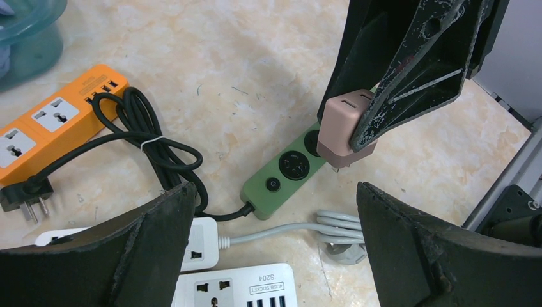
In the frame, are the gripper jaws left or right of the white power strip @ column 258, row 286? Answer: Right.
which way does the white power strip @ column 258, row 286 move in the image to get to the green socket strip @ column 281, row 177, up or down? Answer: Up.
